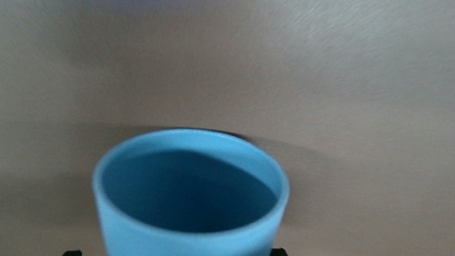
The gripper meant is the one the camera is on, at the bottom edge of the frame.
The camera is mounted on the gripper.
> How far is the light-blue cup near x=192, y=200 laterally from where the fingertips are?
8mm right.
> In the gripper's own coordinates, how far up or down is the light-blue cup from its approach axis?
a: 25mm down
b: 25mm up
b
> How much approach distance remains between the fingertips and the light-blue cup?
12mm.
